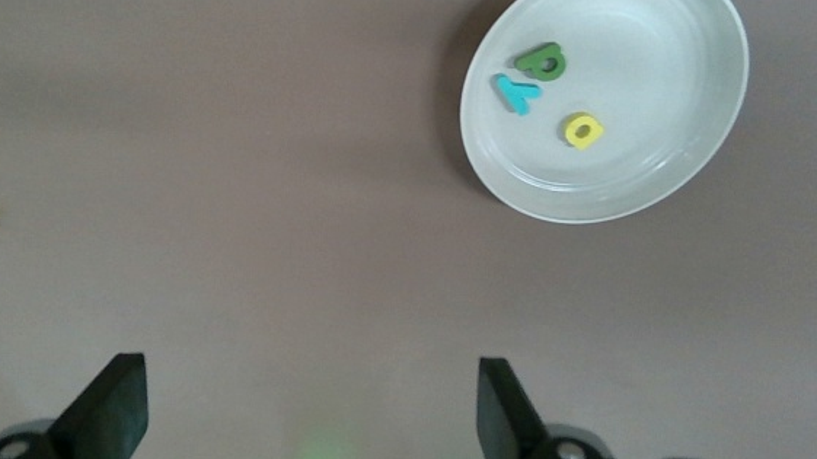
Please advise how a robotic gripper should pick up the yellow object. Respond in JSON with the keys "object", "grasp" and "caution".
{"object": "yellow letter-shaped piece", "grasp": "Approach from above and close the jaws gently on its outer edges.", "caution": "Avoid pressing down on the dish or disturbing the neighbouring pieces."}

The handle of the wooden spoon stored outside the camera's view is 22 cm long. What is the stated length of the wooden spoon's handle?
22 cm

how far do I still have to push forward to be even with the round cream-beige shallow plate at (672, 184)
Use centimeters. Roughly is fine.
Still 26cm.

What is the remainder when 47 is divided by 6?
The remainder is 5.

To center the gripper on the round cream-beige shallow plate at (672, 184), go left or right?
Right!

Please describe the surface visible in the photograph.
It is a plain, smooth-looking, greyish-beige surface.

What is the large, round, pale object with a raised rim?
It is a shallow plate or dish.

